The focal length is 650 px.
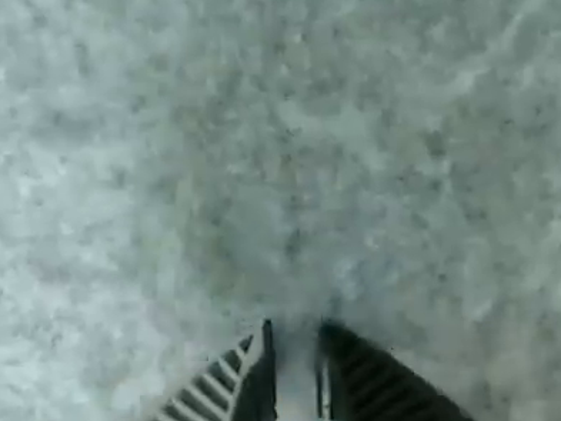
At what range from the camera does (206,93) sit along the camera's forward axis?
10.5 cm

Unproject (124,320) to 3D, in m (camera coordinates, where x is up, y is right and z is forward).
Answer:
(-0.020, -0.028, 0.118)

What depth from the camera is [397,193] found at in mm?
109

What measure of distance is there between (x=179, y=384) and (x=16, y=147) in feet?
0.151

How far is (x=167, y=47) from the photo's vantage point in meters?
0.104

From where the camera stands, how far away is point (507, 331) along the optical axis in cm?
11.6

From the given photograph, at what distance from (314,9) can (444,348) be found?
2.51 inches

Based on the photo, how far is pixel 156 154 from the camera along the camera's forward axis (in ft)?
0.356

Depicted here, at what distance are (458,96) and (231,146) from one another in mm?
38

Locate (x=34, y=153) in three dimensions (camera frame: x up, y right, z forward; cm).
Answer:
(0.9, -3.9, 10.9)

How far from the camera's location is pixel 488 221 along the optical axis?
11.0cm

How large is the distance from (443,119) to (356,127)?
0.047 feet

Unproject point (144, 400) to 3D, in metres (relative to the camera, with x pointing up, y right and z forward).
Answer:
(-0.036, -0.025, 0.122)

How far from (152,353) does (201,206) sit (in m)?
0.030

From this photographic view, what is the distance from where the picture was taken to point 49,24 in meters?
0.103

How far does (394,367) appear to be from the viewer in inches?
4.13

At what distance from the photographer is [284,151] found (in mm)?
108
